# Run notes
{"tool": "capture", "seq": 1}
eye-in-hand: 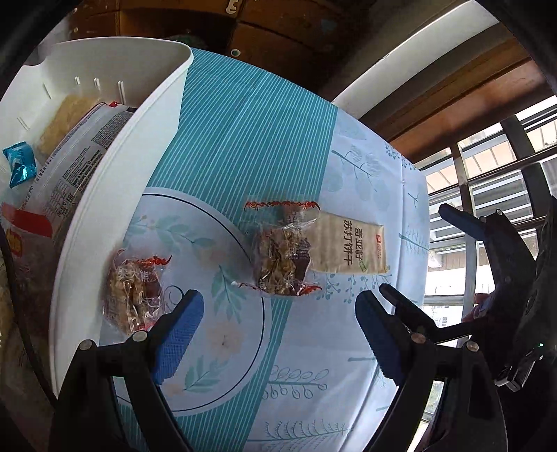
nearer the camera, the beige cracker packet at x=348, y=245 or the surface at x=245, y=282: surface at x=245, y=282
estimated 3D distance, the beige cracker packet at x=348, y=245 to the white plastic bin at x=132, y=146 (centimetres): 19.3
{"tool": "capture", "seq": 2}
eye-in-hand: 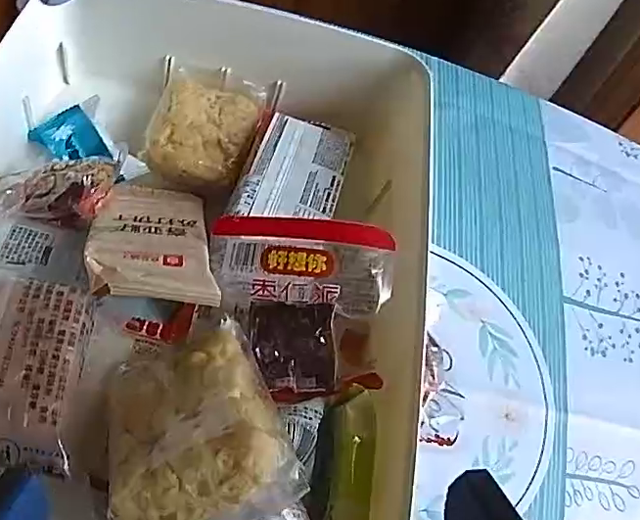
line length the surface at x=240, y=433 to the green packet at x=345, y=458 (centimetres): 7.4
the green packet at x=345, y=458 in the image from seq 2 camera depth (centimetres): 24.8
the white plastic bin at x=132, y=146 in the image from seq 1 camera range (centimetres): 9.3
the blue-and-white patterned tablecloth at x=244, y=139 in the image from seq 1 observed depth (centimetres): 19.3
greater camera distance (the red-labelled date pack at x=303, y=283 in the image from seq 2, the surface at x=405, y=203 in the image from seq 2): surface at x=405, y=203 in the image from seq 2
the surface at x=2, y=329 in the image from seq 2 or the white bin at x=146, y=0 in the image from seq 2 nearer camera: surface at x=2, y=329 in the image from seq 2
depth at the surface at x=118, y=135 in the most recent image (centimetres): 37.4
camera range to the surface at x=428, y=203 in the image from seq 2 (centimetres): 29.6
